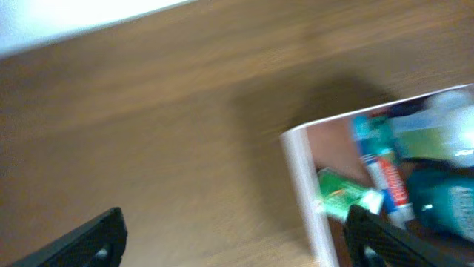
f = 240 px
side-to-side offset of the toothpaste located at [375, 152] from fingertips
Give it in cm. Just the number. Positive means right.
19.2
If the hand keeps moving straight where it points, how far until the fingertips are level with the toothpaste located at [375, 152] (cm)? Just the number.
21.8
Distance from the end of the fingers to the blue bottle located at [440, 189], please. Give it in cm. Just the number.
31.3
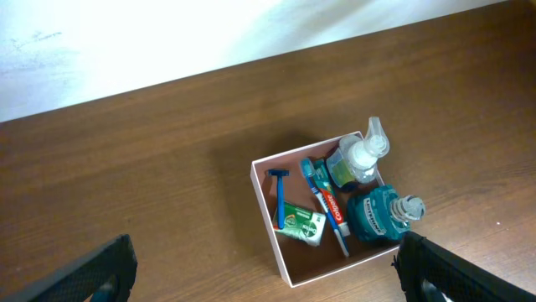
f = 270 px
side-to-side offset of the blue bottle located at [382, 213] from fingertips
Give it in cm. Just the number. Use signs: + is right.
16.2
If the hand keeps moving straight where it points, how far until the fingertips are level with the blue bottle located at [382, 213] (cm)? Just the number.
23.9
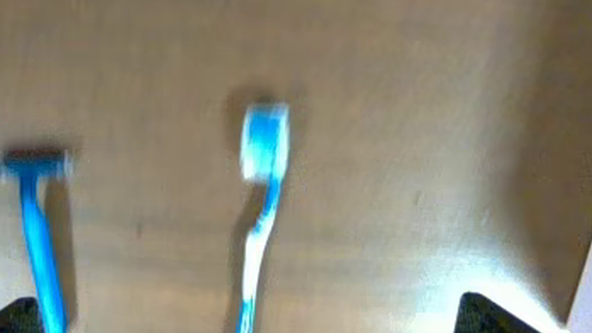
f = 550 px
side-to-side offset of the blue razor located at [36, 165] from fingertips
Give it in cm. Just the number. Count right as positive.
-12.1
If the hand keeps moving straight where it points, how far until the fingertips are level with the blue razor located at [36, 165] (cm)? Just the number.
19.3
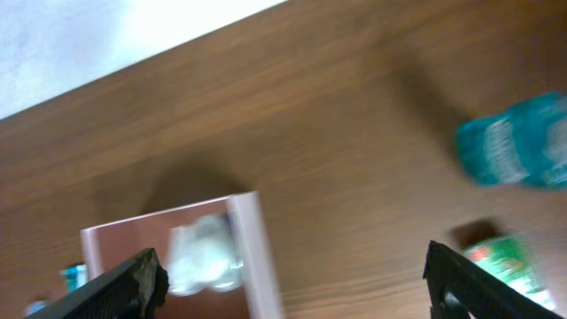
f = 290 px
side-to-side offset of the teal pack located at [510, 143] from fingertips
Give it in cm. Just the number. Use signs: + is right.
20.1
If the hand keeps moving straight where it points, how far until the fingertips are level with the teal pack located at [510, 143] (cm)? Just the number.
16.3
